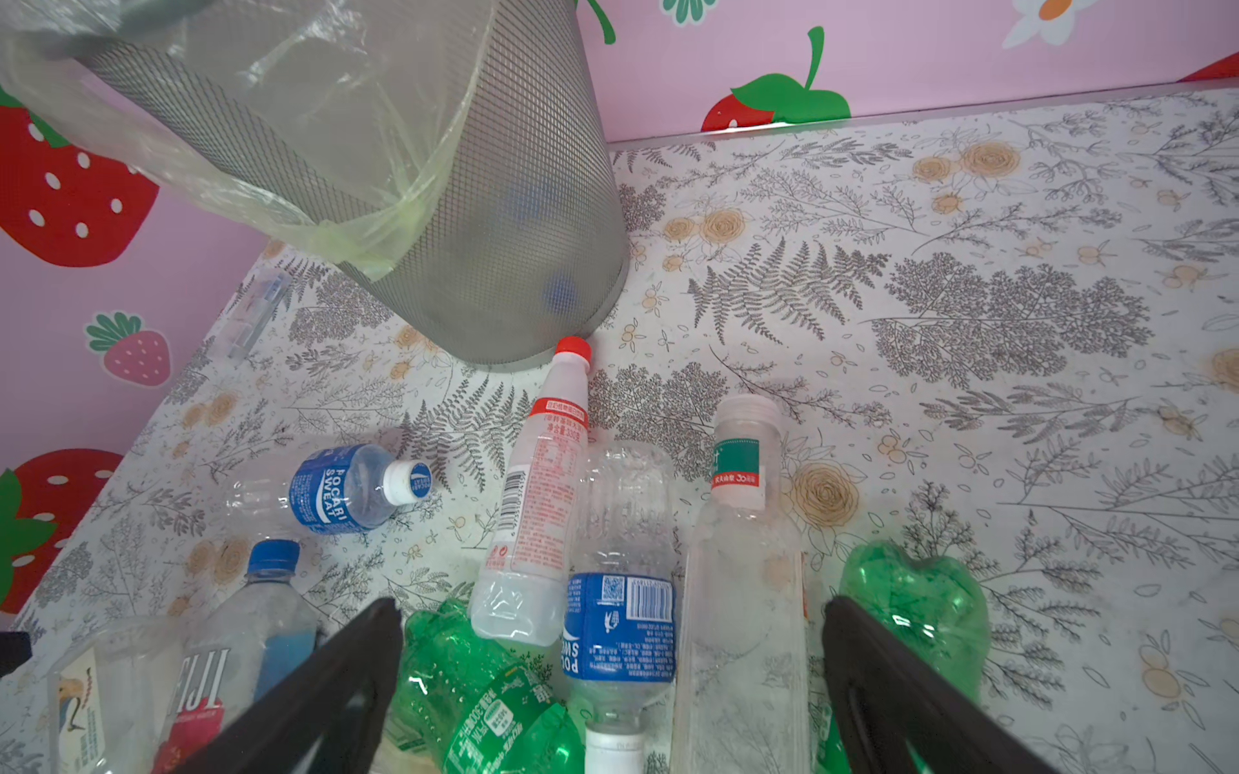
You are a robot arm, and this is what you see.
**Question:** Wider than 30 mm? I mean the blue label @ (617,622).
**Answer:** yes

